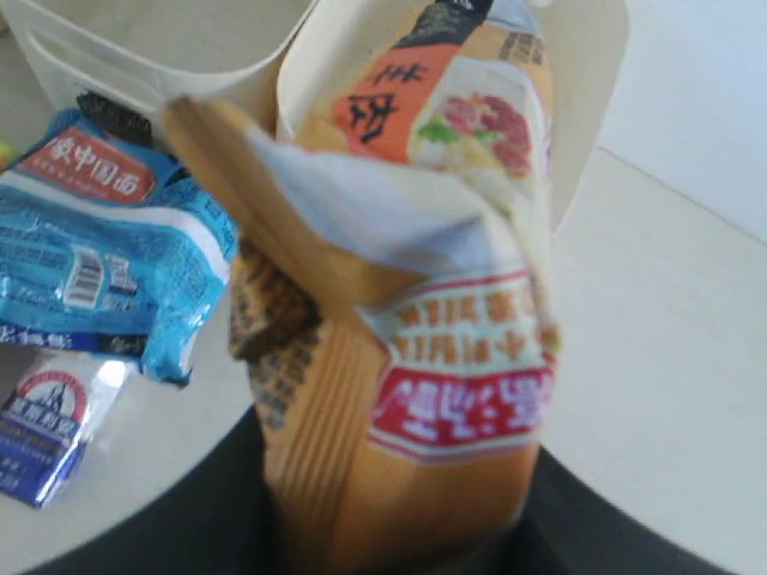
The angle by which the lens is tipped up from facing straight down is 22°.
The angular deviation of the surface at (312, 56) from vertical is 12°.
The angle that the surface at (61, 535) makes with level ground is 0°.
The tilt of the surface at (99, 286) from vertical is 73°.
